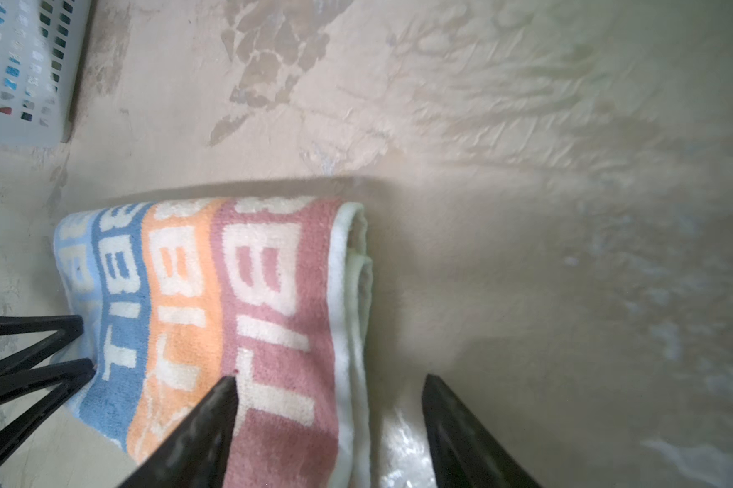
- Would pulling the white basket at (8, 36) to the left bring it closer to the centre of the photo?
- no
- Which side edge of the frame is the striped towel at (211, 288) closest to: left or right?
- left
